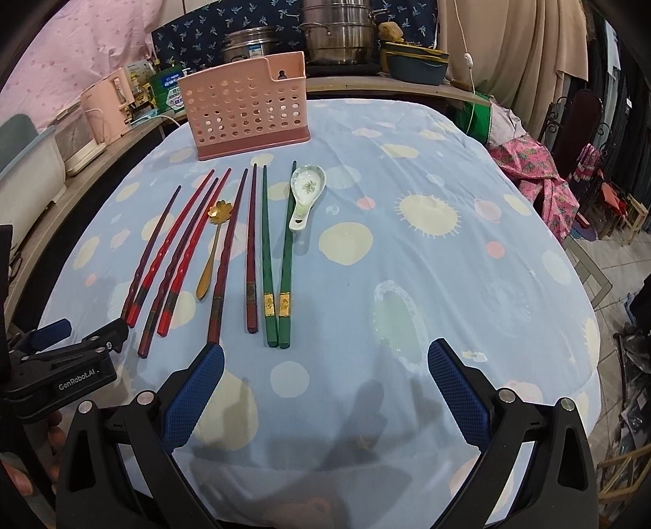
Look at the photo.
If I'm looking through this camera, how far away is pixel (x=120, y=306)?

That's 18.0 centimeters.

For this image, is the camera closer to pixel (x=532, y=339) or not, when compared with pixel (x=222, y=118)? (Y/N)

Y.

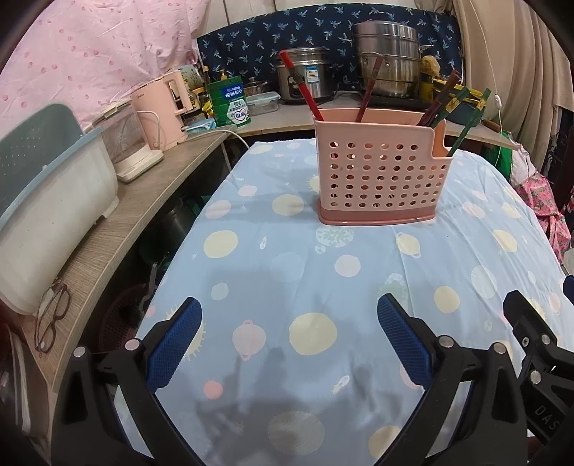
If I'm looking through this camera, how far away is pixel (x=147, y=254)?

That's 56.9 centimeters.

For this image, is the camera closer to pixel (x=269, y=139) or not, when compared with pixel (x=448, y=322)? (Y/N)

N.

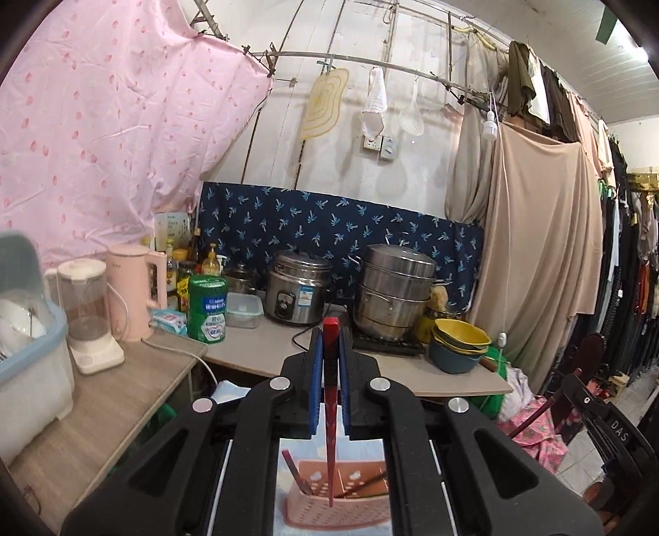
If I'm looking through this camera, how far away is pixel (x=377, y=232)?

That's 114.5 centimeters.

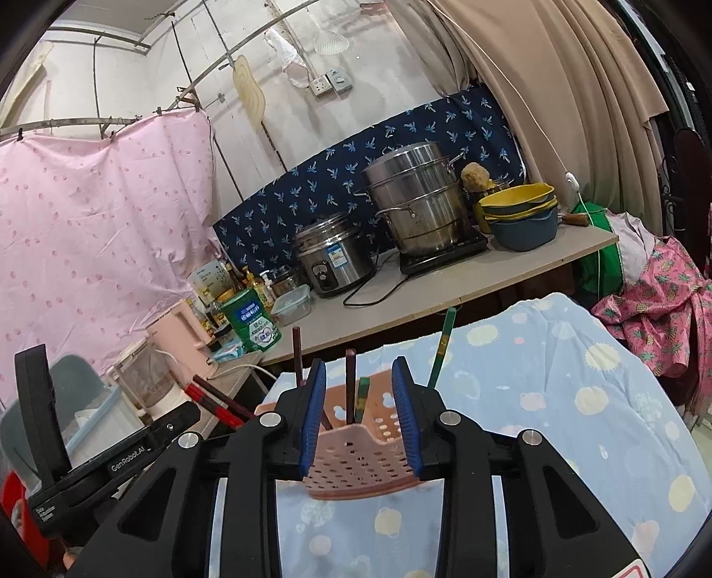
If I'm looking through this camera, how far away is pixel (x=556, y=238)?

That's 61.4 centimeters.

